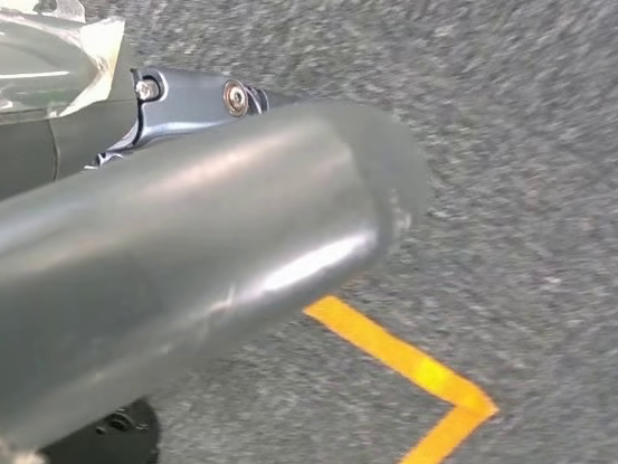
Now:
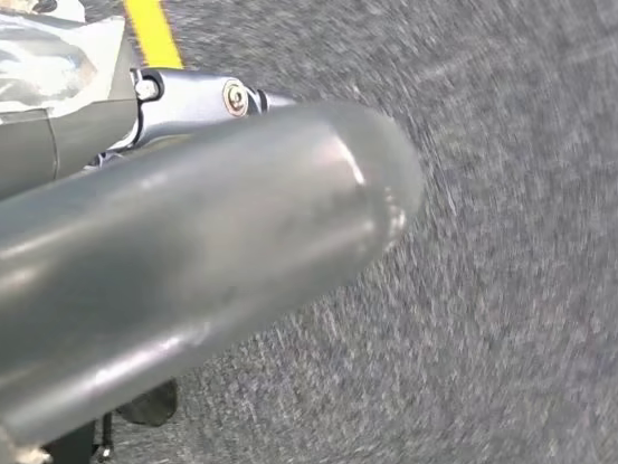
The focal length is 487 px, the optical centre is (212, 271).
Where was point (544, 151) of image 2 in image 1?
out of view
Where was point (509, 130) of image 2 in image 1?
out of view
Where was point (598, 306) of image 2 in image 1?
out of view
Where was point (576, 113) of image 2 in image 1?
out of view
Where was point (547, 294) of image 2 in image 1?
[580, 99]
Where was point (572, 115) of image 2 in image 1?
out of view
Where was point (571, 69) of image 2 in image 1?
out of view
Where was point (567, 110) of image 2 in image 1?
out of view
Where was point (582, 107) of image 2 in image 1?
out of view
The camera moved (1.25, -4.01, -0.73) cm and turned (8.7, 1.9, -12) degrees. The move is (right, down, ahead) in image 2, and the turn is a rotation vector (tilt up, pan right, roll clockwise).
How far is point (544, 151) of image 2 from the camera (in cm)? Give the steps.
Match in image 1: out of view, so can't triangulate
Depth by eye: about 44.9 cm
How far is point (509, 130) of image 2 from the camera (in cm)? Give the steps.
Match in image 1: out of view, so can't triangulate
Depth by eye: about 45.1 cm
